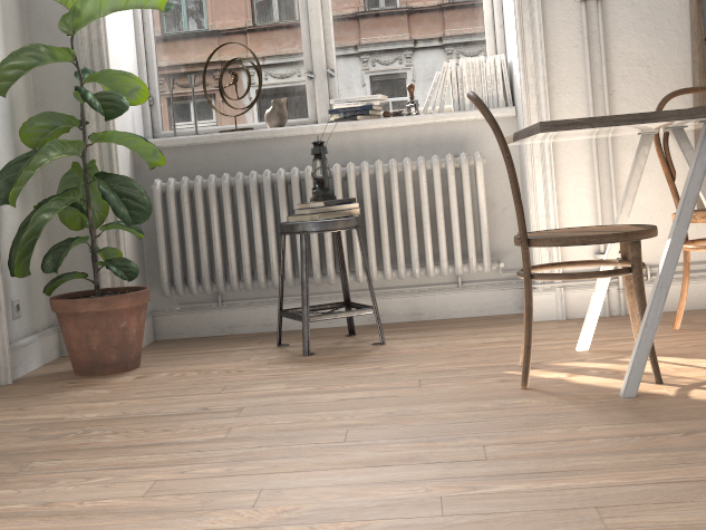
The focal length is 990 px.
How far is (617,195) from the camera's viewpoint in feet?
13.9

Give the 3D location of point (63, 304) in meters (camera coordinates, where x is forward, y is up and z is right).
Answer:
(3.78, -0.15, -1.11)

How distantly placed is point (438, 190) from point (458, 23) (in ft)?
2.97

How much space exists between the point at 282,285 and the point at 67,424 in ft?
4.43

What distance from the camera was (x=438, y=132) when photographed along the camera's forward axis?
4532 mm

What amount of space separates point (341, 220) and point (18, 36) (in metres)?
1.66

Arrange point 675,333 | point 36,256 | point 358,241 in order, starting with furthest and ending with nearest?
point 36,256 > point 358,241 > point 675,333

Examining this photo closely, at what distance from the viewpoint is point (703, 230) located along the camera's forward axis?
167 inches

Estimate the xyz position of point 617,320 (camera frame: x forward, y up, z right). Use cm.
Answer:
(413, -23, 109)

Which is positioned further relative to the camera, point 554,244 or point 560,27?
point 560,27

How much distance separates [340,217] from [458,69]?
3.25 ft

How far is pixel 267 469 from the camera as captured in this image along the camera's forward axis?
2.38m

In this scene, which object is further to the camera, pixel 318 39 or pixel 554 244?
pixel 318 39

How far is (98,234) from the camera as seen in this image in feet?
12.9

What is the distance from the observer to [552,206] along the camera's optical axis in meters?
4.23

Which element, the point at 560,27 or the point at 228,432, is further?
the point at 560,27

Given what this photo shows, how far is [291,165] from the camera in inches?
181

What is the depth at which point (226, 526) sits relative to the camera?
6.57 ft

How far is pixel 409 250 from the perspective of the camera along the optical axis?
181 inches

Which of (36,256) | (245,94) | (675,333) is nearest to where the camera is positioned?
(675,333)

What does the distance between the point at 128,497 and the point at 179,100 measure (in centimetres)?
293

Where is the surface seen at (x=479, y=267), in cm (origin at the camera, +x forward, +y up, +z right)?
(444, -1, 56)

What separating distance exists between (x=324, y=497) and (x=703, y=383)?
4.33ft
